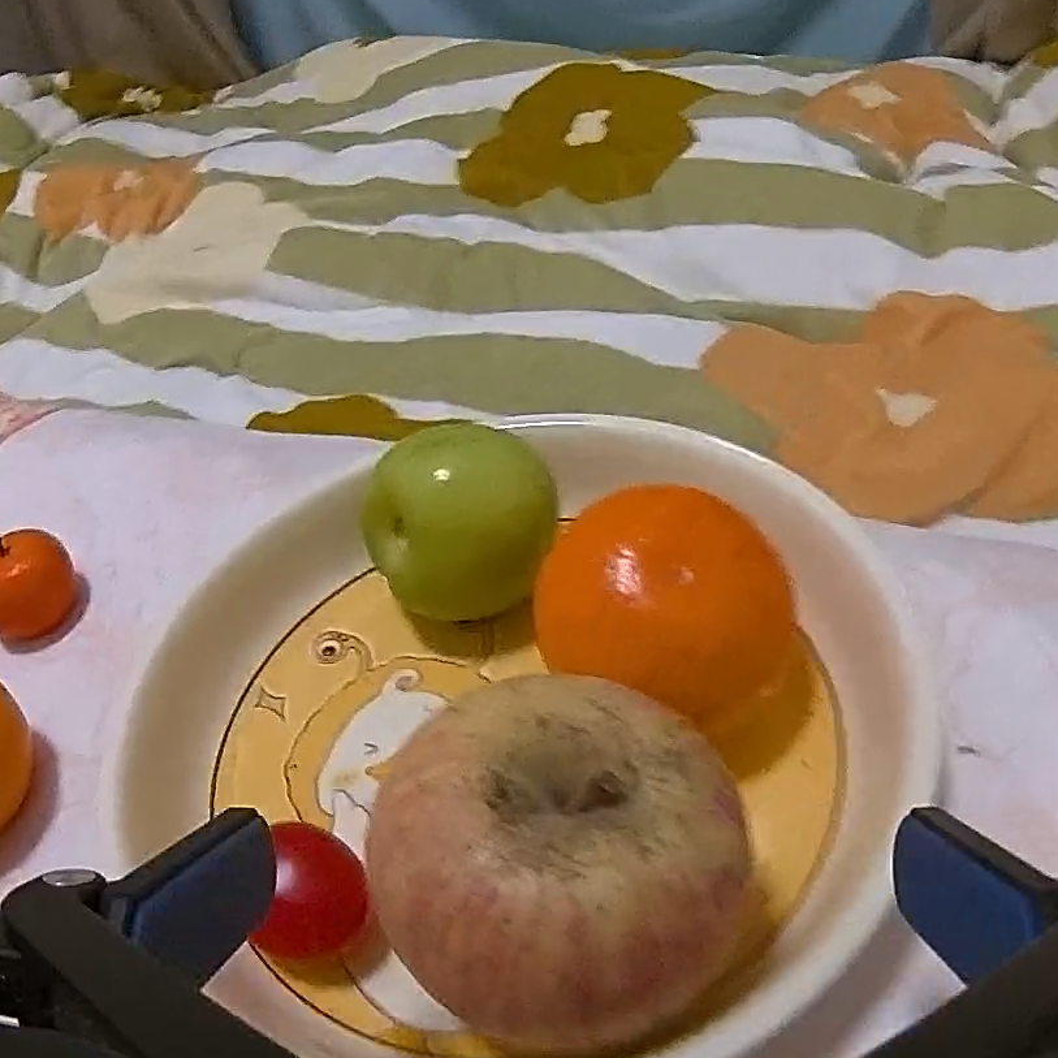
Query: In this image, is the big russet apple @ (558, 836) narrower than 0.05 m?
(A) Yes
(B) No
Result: B
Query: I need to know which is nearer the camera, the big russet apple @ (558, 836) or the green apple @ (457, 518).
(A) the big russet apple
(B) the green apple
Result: A
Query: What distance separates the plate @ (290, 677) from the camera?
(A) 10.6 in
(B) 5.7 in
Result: A
